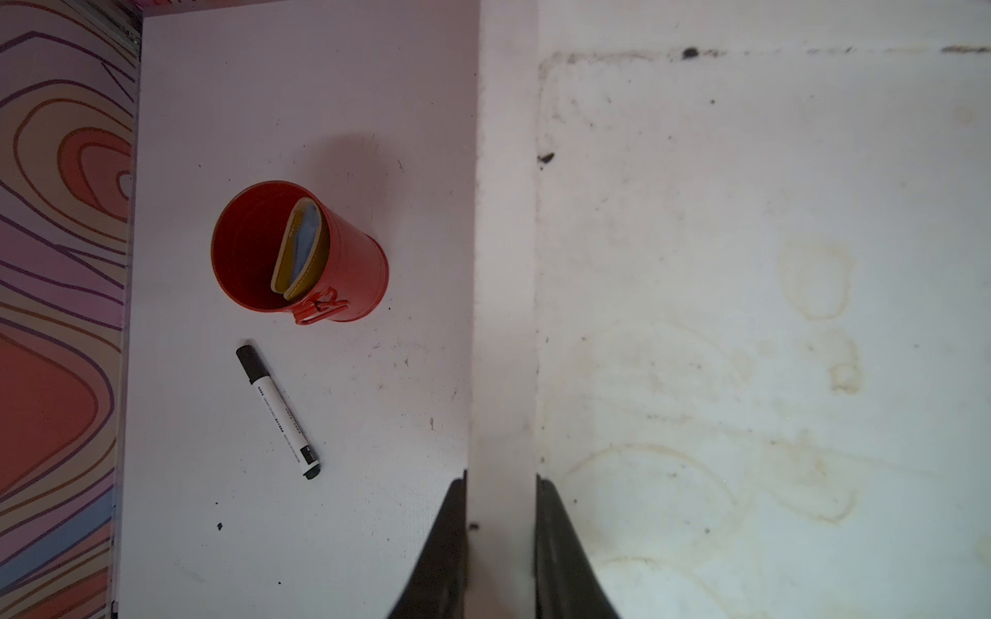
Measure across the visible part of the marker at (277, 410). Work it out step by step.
Actual span ~ 14.8 cm
Edges: (241, 346), (315, 475)
Span in pixels = sqrt((315 - 241)**2 + (475 - 346)**2) = 149 px
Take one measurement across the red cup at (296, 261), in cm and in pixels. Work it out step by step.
Actual span ~ 8.9 cm
Edges: (260, 311), (333, 212)
Span in pixels = sqrt((333 - 260)**2 + (311 - 212)**2) = 123 px
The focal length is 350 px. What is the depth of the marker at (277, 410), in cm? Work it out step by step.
Distance = focal length * actual span / span in pixels = 350 * 14.8 / 149 = 34.8 cm
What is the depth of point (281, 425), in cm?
35.1
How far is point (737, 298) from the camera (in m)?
0.111
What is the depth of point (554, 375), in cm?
11.0
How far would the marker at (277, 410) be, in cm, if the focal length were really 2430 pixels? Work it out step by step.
Distance = focal length * actual span / span in pixels = 2430 * 14.8 / 149 = 241.4 cm
